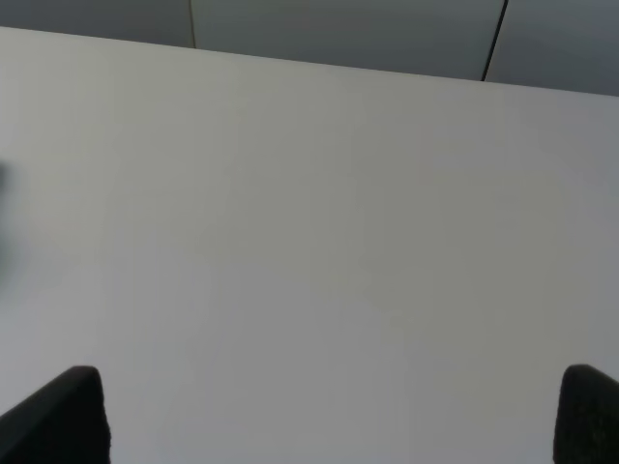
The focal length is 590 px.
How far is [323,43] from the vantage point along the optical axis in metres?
0.715

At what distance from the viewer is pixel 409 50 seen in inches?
27.83
